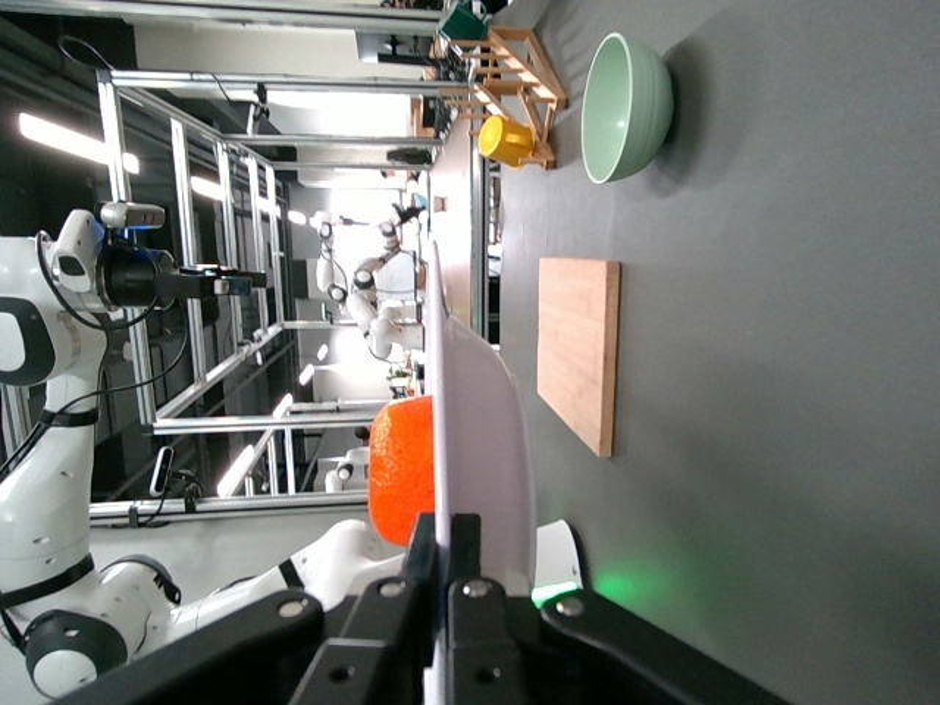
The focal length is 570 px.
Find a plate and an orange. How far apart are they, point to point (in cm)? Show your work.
Plate: pixel (485, 382), depth ≈ 19.2 cm
Orange: pixel (398, 470), depth ≈ 20.9 cm
Offset across the image ≈ 4.6 cm
Depth offset = 20.9 - 19.2 = 1.7 cm
Distance = sqrt(offset across the image^2 + depth offset^2) = sqrt(4.6^2 + 1.7^2) = 4.9 cm
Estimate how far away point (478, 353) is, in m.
0.197
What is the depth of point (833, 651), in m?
0.333
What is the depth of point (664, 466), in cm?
55.7
